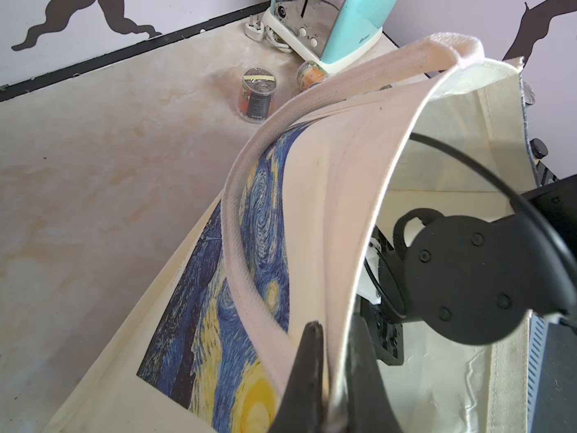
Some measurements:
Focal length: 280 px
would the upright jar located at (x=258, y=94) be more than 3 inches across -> nope
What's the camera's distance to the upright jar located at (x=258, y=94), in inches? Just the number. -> 17.2
